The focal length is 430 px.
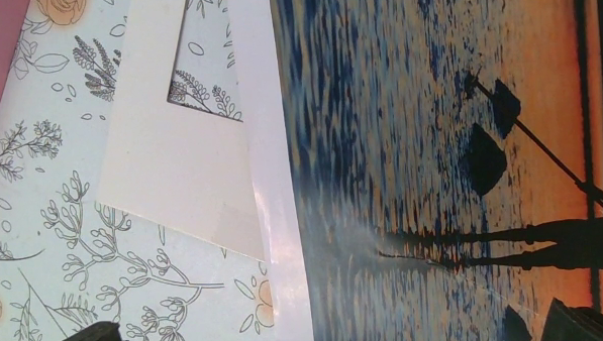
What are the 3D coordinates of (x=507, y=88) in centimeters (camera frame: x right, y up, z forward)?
(6.5, 2.6, 13.4)

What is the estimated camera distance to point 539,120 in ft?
0.429

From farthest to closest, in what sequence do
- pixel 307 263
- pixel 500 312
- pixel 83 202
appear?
pixel 83 202
pixel 307 263
pixel 500 312

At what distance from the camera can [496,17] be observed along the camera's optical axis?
0.134 meters

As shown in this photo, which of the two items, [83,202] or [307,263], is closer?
[307,263]

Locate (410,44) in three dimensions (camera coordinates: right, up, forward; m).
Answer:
(0.036, 0.042, 0.144)

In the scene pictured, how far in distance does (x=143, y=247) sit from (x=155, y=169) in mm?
35

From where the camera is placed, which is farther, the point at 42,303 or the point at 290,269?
the point at 42,303

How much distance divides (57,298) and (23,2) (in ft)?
0.455

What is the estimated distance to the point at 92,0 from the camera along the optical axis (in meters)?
0.193

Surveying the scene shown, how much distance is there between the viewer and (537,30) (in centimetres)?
13.0

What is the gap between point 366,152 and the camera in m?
0.151

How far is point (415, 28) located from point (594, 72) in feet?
0.182

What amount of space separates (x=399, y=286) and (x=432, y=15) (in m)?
0.092

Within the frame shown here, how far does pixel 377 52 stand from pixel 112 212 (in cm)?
13.4

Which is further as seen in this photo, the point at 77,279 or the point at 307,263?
the point at 77,279

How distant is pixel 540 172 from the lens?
13.1cm

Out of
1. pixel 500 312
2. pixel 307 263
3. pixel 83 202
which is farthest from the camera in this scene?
pixel 83 202

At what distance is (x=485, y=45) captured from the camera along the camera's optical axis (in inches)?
5.34

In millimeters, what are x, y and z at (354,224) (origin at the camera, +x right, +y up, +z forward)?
(19, -20, 155)

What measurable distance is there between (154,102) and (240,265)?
76mm

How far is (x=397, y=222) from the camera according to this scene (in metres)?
0.149

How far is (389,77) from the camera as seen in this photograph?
0.147 metres
